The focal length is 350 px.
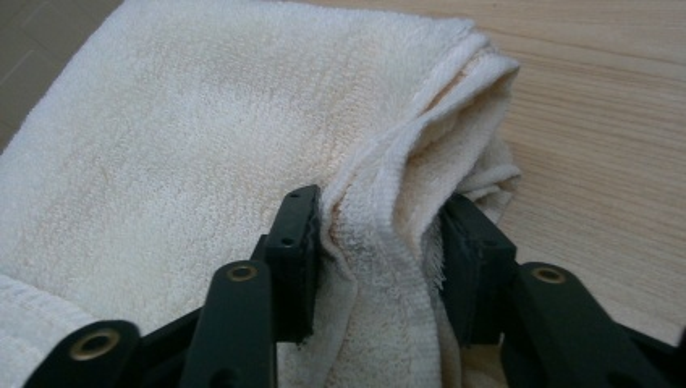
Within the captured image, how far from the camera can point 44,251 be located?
87 mm

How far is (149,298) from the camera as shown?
0.257 feet

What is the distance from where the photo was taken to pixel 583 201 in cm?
10.6

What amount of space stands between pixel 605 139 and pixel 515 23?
0.206 feet

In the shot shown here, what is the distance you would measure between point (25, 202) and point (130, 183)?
0.112ft

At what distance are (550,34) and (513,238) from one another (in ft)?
0.281

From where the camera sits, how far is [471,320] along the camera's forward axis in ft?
0.231

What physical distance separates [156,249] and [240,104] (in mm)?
47

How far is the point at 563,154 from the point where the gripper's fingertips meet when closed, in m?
0.066

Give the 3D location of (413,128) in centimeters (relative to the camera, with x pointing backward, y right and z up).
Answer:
(-7.0, 1.4, 1.3)

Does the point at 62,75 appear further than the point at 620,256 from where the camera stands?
Yes

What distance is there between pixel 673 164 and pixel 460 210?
7.7 cm

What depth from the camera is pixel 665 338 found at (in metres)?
0.087

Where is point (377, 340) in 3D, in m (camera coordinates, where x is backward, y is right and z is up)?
(-0.072, 0.007, -0.030)

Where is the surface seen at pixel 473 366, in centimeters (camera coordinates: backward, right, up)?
(-8.3, 3.1, -4.1)

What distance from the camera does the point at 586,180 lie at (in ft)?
0.356

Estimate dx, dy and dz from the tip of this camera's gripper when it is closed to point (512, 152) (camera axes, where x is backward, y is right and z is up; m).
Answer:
(-0.007, 0.049, 0.020)

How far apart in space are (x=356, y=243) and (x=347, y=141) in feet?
0.074

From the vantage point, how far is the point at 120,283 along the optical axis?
0.265 feet

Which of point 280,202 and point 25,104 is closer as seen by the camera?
point 280,202

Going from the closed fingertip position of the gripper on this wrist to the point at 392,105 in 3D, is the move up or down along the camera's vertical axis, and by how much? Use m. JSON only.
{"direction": "up", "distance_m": 0.025}

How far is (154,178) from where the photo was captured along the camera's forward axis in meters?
0.103

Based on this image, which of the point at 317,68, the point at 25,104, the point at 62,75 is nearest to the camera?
the point at 317,68

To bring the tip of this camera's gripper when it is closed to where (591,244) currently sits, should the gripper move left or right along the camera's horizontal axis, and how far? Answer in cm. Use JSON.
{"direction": "right", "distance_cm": 6.3}

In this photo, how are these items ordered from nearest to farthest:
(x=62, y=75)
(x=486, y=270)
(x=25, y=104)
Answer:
(x=486, y=270)
(x=62, y=75)
(x=25, y=104)

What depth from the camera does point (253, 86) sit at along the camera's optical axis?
0.338 feet

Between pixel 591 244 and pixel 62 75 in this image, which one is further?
pixel 62 75
